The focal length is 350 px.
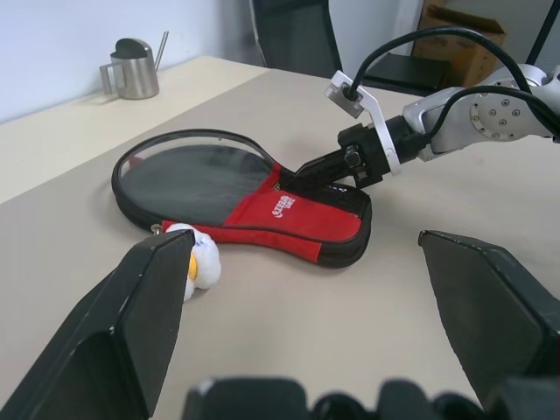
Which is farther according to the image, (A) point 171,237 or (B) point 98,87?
(B) point 98,87

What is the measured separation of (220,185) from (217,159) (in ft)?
0.196

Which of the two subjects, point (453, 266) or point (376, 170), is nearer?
point (453, 266)

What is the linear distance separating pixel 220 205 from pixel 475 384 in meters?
0.303

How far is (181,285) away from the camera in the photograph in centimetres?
9.3

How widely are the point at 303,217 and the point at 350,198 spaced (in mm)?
57

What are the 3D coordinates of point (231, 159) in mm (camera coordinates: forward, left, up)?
(434, 57, 67)

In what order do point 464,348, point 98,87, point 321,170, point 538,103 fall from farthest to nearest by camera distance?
point 98,87 > point 321,170 > point 538,103 > point 464,348

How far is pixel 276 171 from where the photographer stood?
1.301 feet

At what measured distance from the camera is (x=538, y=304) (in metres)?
0.060

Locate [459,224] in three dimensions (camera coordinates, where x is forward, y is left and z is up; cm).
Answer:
(35.2, -19.1, -1.2)

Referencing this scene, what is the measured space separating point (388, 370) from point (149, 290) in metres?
0.207

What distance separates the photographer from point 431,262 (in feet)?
0.322

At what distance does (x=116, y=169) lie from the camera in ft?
1.299

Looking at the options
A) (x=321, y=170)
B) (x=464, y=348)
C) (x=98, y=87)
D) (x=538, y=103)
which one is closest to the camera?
(x=464, y=348)

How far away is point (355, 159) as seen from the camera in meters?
0.335

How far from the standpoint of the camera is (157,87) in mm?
687

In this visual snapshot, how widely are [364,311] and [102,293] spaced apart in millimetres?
234

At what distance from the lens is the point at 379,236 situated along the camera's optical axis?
338 millimetres

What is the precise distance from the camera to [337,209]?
13.45 inches

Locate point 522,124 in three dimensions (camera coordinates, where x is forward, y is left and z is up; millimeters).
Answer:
(282, -208, 75)

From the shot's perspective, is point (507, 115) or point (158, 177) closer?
point (507, 115)

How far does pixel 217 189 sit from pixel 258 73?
0.540 m
